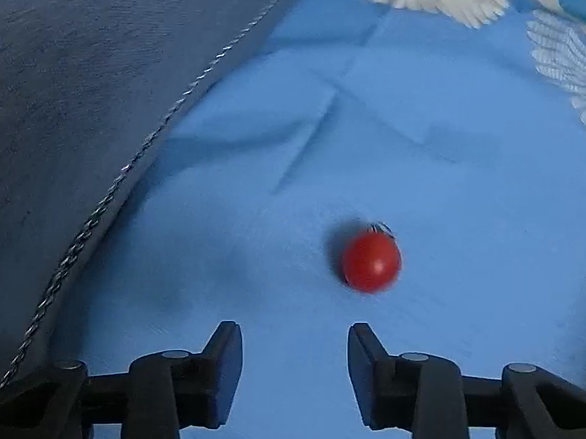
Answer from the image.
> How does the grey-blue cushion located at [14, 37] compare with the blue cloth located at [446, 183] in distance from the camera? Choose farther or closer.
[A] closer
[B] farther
[A] closer
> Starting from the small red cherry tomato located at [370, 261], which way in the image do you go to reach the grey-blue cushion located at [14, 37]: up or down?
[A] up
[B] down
[A] up
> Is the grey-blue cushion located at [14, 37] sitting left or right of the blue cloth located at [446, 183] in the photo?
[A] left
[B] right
[A] left
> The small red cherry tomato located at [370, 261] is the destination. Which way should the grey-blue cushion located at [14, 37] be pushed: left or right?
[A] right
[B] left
[A] right
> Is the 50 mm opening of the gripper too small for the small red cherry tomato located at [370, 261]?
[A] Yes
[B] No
[B] No
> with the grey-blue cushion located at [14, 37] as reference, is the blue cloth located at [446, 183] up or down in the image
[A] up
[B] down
[B] down
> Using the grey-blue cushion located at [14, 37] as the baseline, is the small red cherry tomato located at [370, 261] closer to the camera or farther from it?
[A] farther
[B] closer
[A] farther
